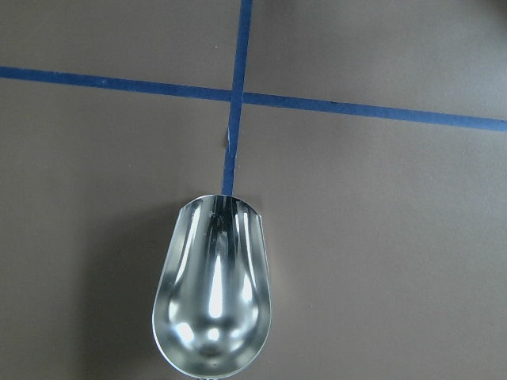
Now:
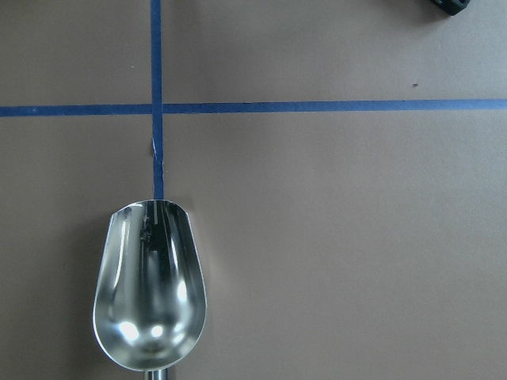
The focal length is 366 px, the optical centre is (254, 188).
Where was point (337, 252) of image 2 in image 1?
[406, 272]
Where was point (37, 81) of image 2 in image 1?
[110, 50]
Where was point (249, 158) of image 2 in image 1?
[329, 163]
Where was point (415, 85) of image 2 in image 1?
out of view
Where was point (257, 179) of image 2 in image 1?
[334, 186]
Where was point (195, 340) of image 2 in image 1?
[255, 351]
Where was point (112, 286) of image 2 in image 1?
[174, 282]
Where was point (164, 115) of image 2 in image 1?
[243, 104]
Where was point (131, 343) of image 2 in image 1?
[187, 344]
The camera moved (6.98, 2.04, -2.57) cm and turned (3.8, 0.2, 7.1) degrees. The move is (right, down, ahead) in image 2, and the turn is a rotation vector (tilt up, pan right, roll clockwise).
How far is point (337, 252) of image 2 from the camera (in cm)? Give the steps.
Same point in image 1: (406, 272)
Lens distortion: small
Corrected for the turn = (406, 272) rotated by (-3.8, -0.2, -7.1) degrees = (418, 278)
Disparity in x = 418 - 337 = 81 px
Pixels from centre = 418 - 254 = 164 px
Depth = (focal length * move right - pixels from centre * move ahead) / disparity = (366 * 6.98 - 164 * (-2.57)) / 81 = (2554.68 - (-421.48)) / 81 = 2976.16 / 81 = 36.7 cm
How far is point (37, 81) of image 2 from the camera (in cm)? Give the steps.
Same point in image 1: (110, 50)
Lens distortion: small
Corrected for the turn = (110, 50) rotated by (-3.8, -0.2, -7.1) degrees = (97, 95)
Disparity in x = 97 - 37 = 60 px
Pixels from centre = 97 - 254 = -157 px
Depth = (focal length * move right - pixels from centre * move ahead) / disparity = (366 * 6.98 - (-157) * (-2.57)) / 60 = (2554.68 - 403.49) / 60 = 2151.19 / 60 = 35.9 cm
